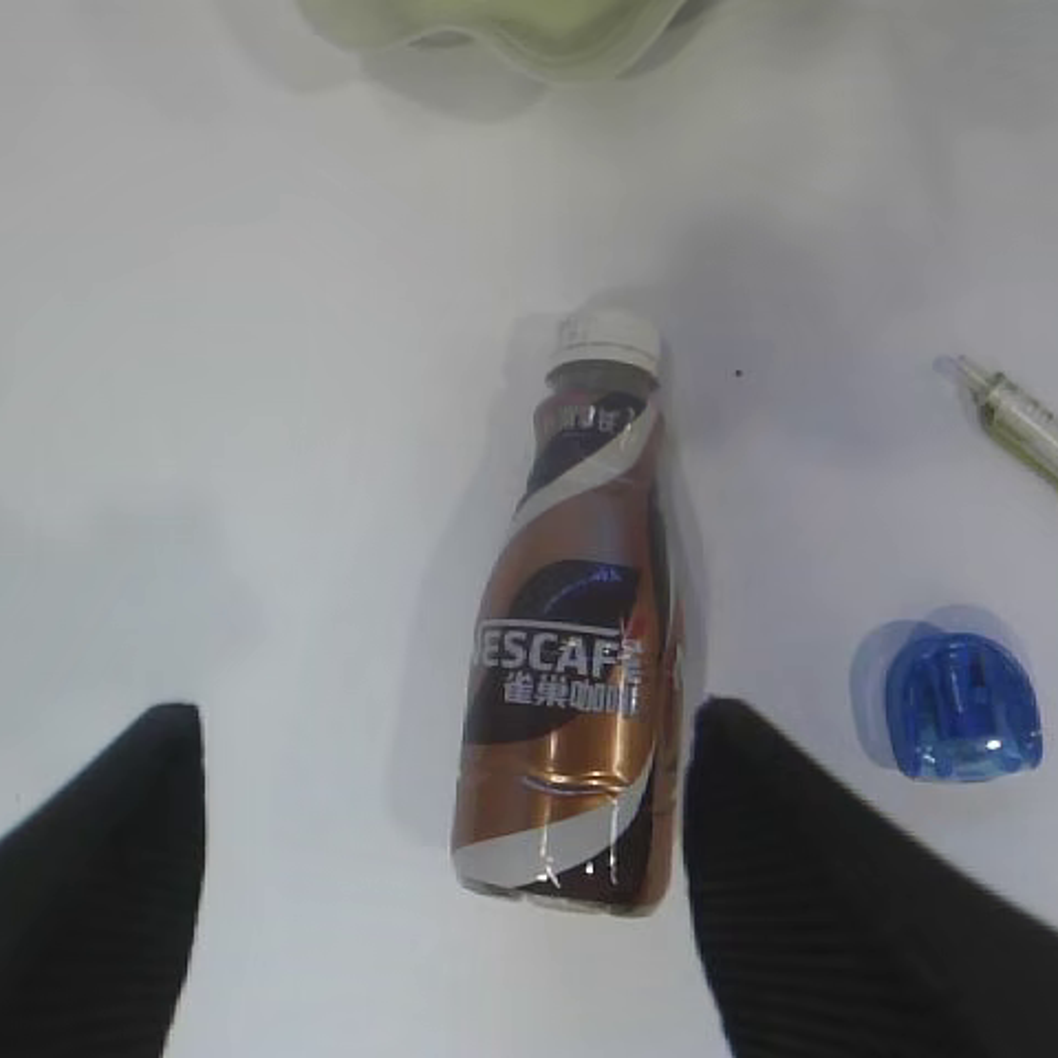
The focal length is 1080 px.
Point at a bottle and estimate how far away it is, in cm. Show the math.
Pixel: (569, 759)
Opposite edges: (556, 905), (615, 313)
Size in the image = sqrt((615 - 556)^2 + (905 - 313)^2) = 595 px
Real size ≈ 16.2 cm
Distance from the camera = focal length * real size / size in the image = 1080 * 16.2 / 595 = 29.4 cm
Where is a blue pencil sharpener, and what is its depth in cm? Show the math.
Pixel: (962, 704)
Opposite edges: (964, 633), (964, 781)
Size in the image = 781 - 633 = 148 px
Real size ≈ 4.0 cm
Distance from the camera = focal length * real size / size in the image = 1080 * 4.0 / 148 = 29.2 cm
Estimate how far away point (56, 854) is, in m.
0.085
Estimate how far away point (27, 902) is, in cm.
7.9
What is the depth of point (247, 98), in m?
0.379
